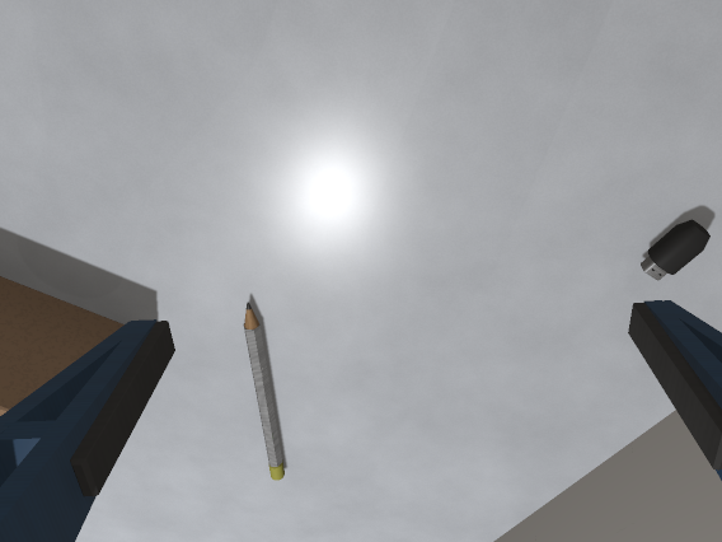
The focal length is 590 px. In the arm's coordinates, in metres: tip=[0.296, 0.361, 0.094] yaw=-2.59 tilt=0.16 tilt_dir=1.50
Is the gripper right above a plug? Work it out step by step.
Plug: at (675, 250)
Spot straight below the gripper: (431, 47)
Gap right in the image: about 0.105 m
Gap up in the image: about -0.083 m
Image right, in the arm's axes = (cos(yaw), sin(yaw)) = (cos(-2.59), sin(-2.59)) = (-0.852, -0.524)
Image up, in the arm's axes = (-sin(yaw), cos(yaw)) = (0.524, -0.852)
Move = gap right * image right + gap up * image up = 0.105 * (-0.852, -0.524) + (-0.083) * (0.524, -0.852) = (-0.133, 0.016) m
New position = tip + move = (0.296, 0.361) + (-0.133, 0.016) = (0.163, 0.377) m
Distance to move = sqrt((-0.133)^2 + 0.016^2) = 0.134 m
Lined up (within 0.02 m)? 0.134 >= 0.02, so no
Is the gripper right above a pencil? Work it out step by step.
Pencil: at (263, 393)
Spot straight below the gripper: (431, 47)
Gap right in the image: about -0.092 m
Gap up in the image: about -0.186 m
Image right, in the arm's axes = (cos(yaw), sin(yaw)) = (cos(-2.59), sin(-2.59)) = (-0.852, -0.524)
Image up, in the arm's axes = (-sin(yaw), cos(yaw)) = (0.524, -0.852)
Move = gap right * image right + gap up * image up = -0.092 * (-0.852, -0.524) + (-0.186) * (0.524, -0.852) = (-0.019, 0.207) m
New position = tip + move = (0.296, 0.361) + (-0.019, 0.207) = (0.277, 0.568) m
Distance to move = sqrt((-0.019)^2 + 0.207^2) = 0.208 m
Lined up (within 0.02 m)? 0.208 >= 0.02, so no
